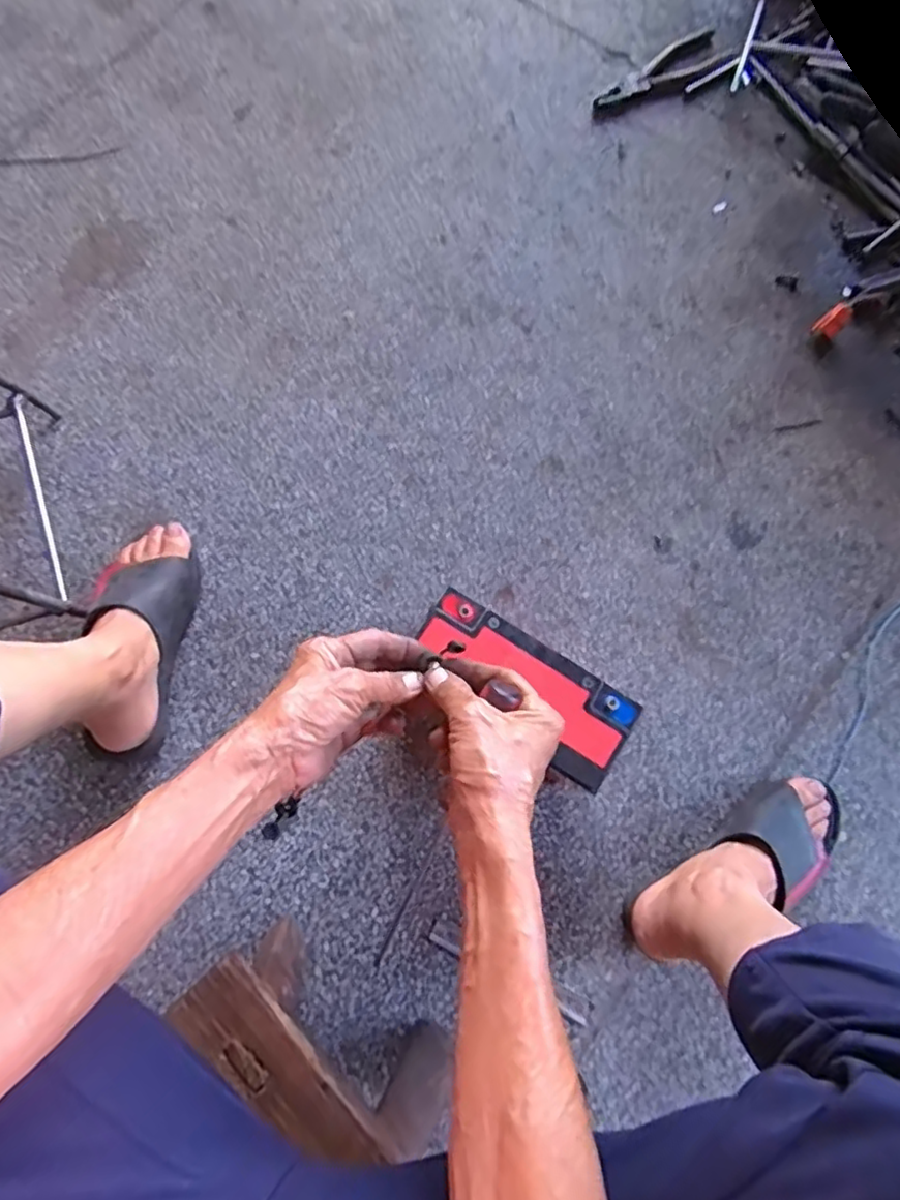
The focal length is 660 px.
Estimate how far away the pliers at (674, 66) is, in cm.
84.5
